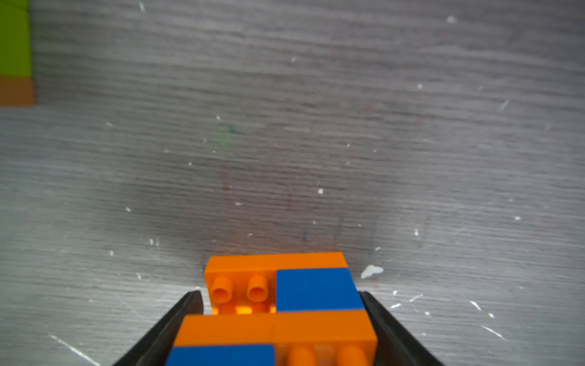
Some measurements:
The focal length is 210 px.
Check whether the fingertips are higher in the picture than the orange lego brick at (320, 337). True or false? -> True.
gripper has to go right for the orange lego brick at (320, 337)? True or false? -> true
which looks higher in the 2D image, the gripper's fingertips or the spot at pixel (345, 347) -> In the 2D image, the gripper's fingertips appear higher than the spot at pixel (345, 347).
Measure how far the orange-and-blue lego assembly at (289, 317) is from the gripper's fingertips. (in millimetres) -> The gap is 26mm.
